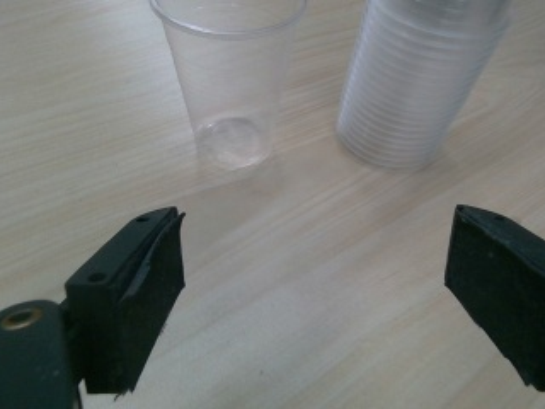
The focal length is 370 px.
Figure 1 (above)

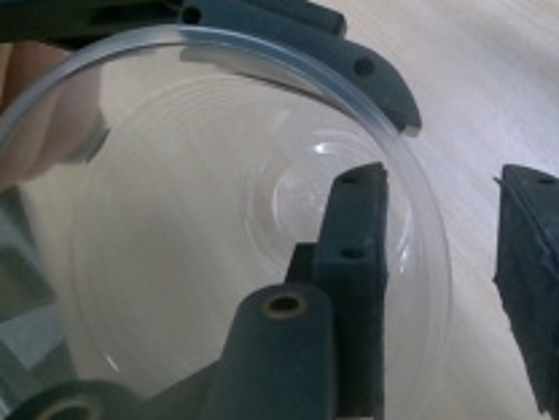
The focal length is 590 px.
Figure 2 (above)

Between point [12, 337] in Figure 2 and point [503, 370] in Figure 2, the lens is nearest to point [12, 337] in Figure 2.
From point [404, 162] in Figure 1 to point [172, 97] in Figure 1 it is 16.4 centimeters.
